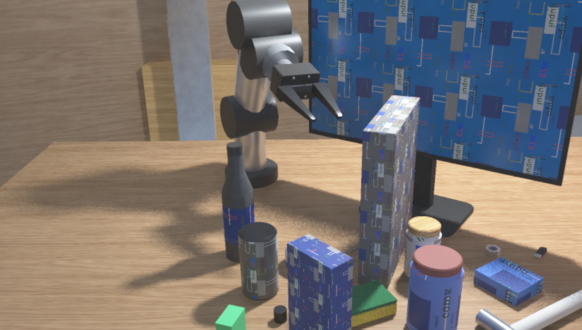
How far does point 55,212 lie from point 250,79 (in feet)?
1.784

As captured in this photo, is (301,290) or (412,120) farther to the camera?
(412,120)

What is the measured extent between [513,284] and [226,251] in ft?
1.716

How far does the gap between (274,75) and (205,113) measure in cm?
178.1

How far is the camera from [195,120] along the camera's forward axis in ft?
9.471

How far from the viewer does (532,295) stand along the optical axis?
3.173ft

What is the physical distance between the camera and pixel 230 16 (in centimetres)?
122.9

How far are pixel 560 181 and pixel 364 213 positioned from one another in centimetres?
40.2

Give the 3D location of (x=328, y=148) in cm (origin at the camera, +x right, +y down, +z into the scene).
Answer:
(10.9, -4.7, 164.4)

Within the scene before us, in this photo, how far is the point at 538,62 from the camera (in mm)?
1018

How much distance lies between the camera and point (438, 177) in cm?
144.4

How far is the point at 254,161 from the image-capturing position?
4.594ft

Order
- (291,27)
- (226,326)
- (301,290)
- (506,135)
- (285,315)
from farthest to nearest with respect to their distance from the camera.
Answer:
(291,27)
(506,135)
(285,315)
(226,326)
(301,290)

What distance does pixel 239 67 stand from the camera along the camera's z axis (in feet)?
4.214

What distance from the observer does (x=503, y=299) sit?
3.159 feet

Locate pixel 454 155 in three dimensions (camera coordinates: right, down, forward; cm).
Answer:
(33.8, -2.1, 117.2)

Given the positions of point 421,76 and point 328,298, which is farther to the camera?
point 421,76
